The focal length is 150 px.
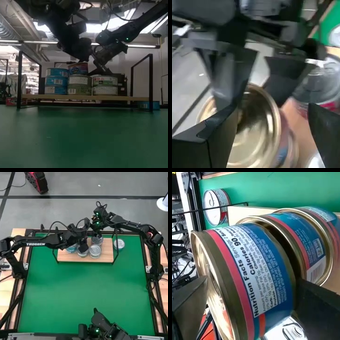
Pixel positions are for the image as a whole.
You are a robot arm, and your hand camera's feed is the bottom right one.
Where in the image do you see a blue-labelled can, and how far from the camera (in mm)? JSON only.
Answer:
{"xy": [246, 284], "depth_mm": 82}

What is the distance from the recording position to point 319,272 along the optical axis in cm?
12.9

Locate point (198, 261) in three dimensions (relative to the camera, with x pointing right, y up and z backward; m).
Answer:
(-0.048, -0.004, -0.122)

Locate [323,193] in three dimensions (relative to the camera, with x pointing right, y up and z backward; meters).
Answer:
(0.082, 0.076, -0.195)

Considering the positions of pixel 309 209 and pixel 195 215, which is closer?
pixel 309 209

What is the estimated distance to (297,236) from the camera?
0.376 ft

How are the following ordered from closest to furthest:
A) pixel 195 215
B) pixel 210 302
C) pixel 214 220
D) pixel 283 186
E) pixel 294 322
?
pixel 210 302 < pixel 294 322 < pixel 283 186 < pixel 214 220 < pixel 195 215

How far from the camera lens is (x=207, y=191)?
1.167 ft

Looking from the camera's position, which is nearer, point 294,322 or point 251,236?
point 251,236

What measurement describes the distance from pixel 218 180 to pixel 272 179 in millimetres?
171

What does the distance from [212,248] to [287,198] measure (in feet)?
0.609

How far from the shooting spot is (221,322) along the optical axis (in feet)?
0.380

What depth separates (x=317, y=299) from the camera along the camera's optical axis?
0.271ft

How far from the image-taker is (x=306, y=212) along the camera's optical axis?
151 millimetres

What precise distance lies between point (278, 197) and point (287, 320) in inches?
7.10

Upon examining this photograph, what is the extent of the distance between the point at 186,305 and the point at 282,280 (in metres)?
0.054

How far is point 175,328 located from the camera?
0.057 metres

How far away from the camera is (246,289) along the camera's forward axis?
8.1 cm
